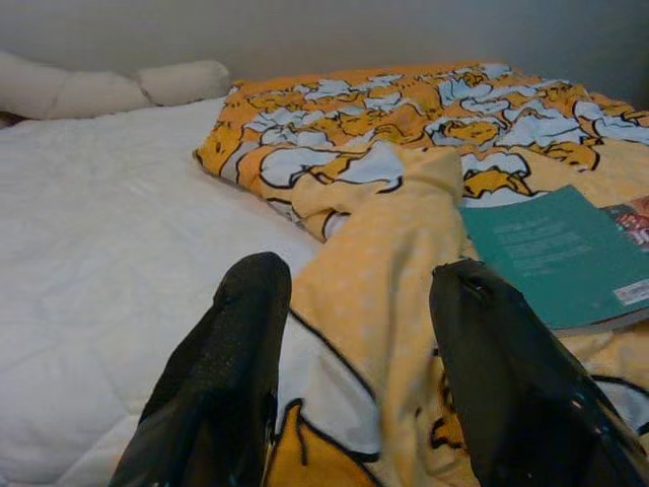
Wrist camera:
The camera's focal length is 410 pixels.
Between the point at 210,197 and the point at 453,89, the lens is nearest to the point at 210,197.
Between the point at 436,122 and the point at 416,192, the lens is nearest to the point at 416,192.
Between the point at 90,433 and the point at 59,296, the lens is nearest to the point at 90,433.
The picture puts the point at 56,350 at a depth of 41.6 cm.
